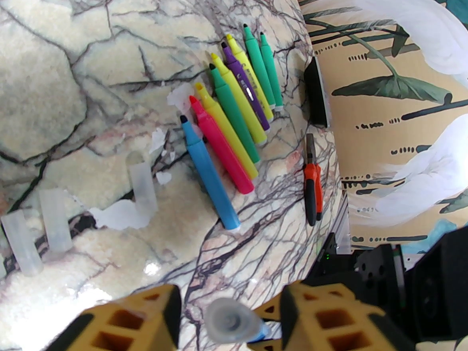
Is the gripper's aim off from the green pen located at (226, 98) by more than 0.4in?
yes
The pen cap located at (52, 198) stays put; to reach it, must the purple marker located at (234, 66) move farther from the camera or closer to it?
closer
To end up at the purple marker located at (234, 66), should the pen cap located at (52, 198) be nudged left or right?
right
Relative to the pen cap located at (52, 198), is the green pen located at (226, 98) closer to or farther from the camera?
farther
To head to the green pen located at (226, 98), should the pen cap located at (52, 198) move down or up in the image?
up
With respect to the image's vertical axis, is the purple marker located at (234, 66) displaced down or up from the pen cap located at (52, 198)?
up
